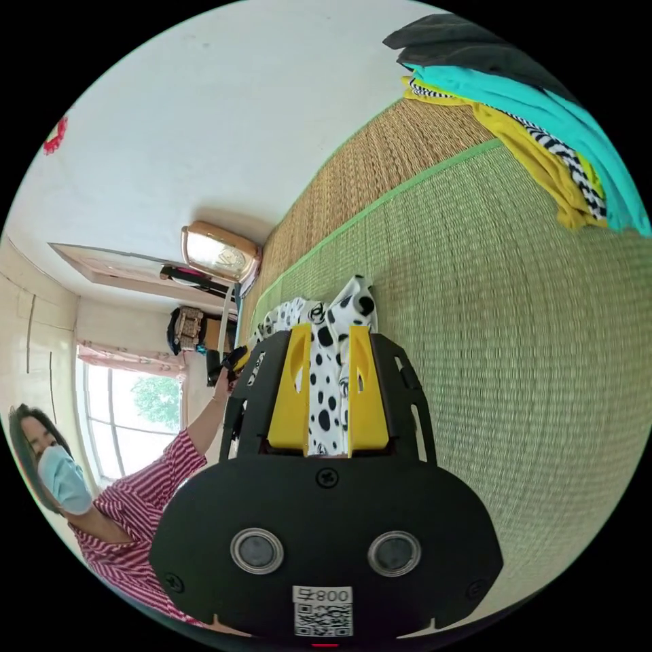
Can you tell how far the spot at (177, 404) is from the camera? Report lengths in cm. 218.9 centimeters.
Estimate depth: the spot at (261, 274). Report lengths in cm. 72.0 centimeters.
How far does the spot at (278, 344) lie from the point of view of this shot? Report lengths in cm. 9.8 centimeters.
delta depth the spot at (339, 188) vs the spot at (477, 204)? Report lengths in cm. 20.0 centimeters.
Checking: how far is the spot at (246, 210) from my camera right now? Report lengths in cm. 56.0 centimeters.
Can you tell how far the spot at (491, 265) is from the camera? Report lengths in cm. 12.1 centimeters.
